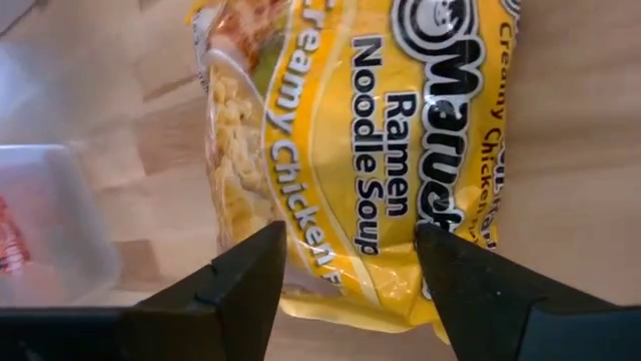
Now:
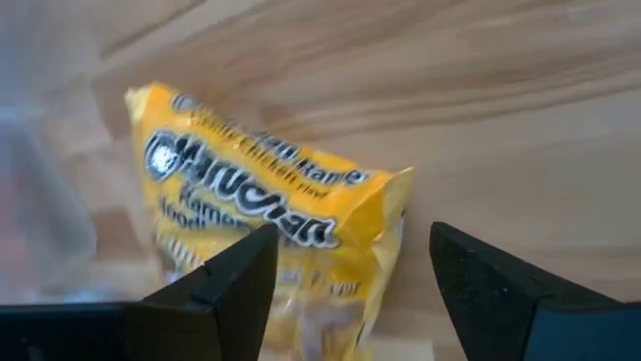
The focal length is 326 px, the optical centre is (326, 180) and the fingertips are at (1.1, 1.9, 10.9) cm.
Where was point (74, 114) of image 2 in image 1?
[107, 150]
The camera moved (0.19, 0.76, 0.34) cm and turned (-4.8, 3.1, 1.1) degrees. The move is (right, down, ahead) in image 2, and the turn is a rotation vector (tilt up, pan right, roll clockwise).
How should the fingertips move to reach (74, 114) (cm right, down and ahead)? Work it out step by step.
Same point in image 1: (107, 150)
Lens distortion: small, but the point shifts too little to triangulate reliably
Depth: about 22.1 cm
Right of the camera: about -17.4 cm
Down from the camera: about -4.5 cm
Offset = (right, down, depth) - fingertips = (-17.4, -4.5, 22.1) - (1.1, 1.9, 10.9) = (-18.5, -6.4, 11.2) cm
Would closing now pinch that exact spot? no
